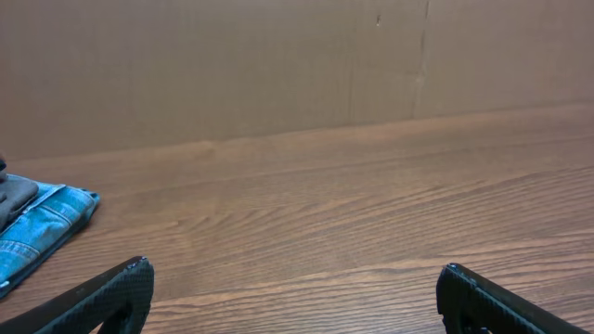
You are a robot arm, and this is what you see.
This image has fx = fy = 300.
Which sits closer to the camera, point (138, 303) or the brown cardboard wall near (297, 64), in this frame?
point (138, 303)

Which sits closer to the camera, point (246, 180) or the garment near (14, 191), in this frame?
garment near (14, 191)

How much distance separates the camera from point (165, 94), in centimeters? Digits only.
55.8

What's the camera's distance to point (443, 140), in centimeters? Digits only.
56.8

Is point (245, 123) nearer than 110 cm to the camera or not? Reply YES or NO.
YES

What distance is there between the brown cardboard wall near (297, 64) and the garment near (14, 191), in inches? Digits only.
17.9

